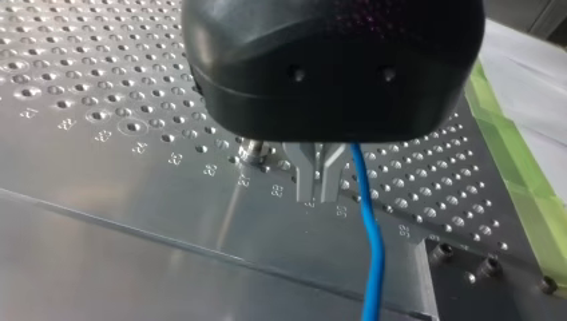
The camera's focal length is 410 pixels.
Give the depth of pixel (439, 175) relative to the camera.
a. 8 cm
b. 15 cm
c. 30 cm
d. 4 cm
c. 30 cm
Give the depth of pixel (58, 151) relative to the camera.
a. 5 cm
b. 13 cm
c. 21 cm
d. 8 cm
c. 21 cm
Give the depth of pixel (480, 193) relative to the camera.
a. 30 cm
b. 62 cm
c. 7 cm
d. 14 cm
a. 30 cm
Give the depth of pixel (50, 158) relative to the camera.
a. 170 cm
b. 83 cm
c. 20 cm
d. 41 cm
c. 20 cm
Give the depth of pixel (511, 131) relative to the camera.
a. 21 cm
b. 40 cm
c. 11 cm
d. 74 cm
b. 40 cm
Give the depth of pixel (159, 91) relative to the camera.
a. 101 cm
b. 27 cm
c. 52 cm
d. 14 cm
b. 27 cm
What is the Euclidean distance between pixel (50, 158) and pixel (47, 286)?
a. 7 cm
b. 15 cm
c. 33 cm
a. 7 cm
What's the range from the camera to pixel (47, 286)?
a. 4 cm
b. 8 cm
c. 2 cm
d. 16 cm
d. 16 cm
